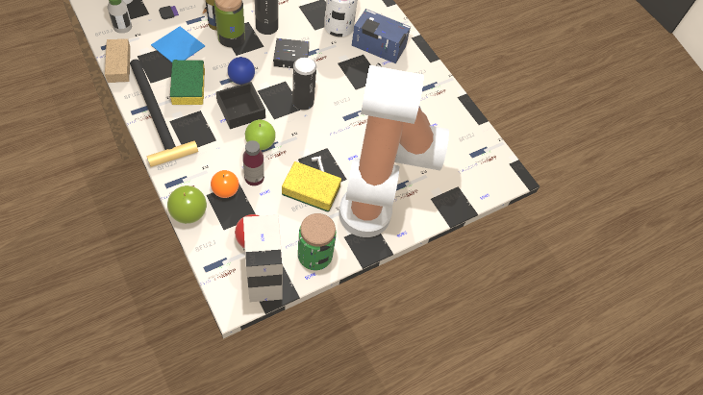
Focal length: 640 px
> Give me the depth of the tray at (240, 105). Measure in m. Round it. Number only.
1.5
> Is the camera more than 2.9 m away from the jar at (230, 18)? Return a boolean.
false
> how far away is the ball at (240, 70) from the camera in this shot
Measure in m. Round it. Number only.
1.5
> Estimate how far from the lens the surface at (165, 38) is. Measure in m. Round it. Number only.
1.6
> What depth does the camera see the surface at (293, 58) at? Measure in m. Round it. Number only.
1.6
